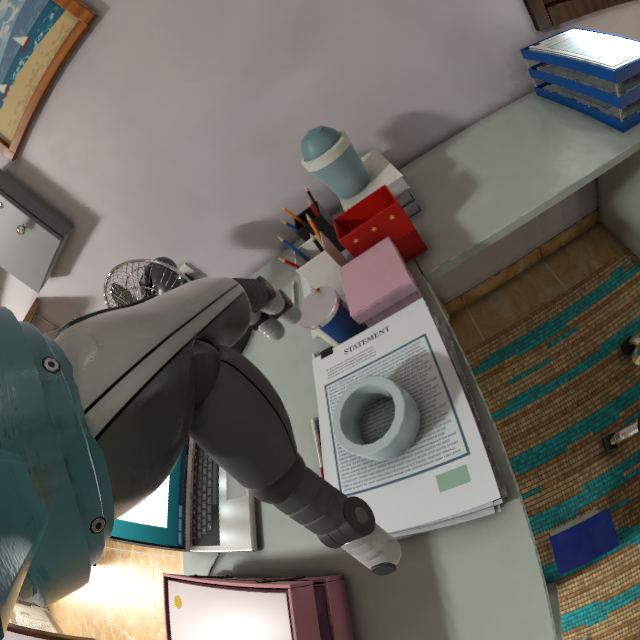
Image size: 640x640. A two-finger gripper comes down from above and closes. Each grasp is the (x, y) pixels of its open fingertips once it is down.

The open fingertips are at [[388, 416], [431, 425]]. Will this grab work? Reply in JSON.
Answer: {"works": true}

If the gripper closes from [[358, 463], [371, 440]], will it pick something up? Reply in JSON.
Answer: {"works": true}

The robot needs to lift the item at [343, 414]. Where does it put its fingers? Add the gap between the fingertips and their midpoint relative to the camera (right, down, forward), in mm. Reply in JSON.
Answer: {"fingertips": [[388, 403], [401, 379]], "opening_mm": 35, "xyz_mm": [94, 90, 386]}

